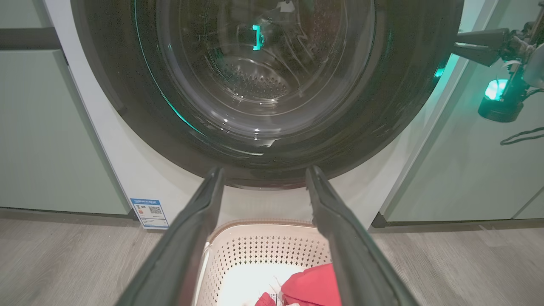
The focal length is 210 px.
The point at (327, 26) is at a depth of 0.302 m.
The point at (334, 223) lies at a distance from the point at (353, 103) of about 0.286 m.
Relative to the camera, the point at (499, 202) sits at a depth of 0.526 m.
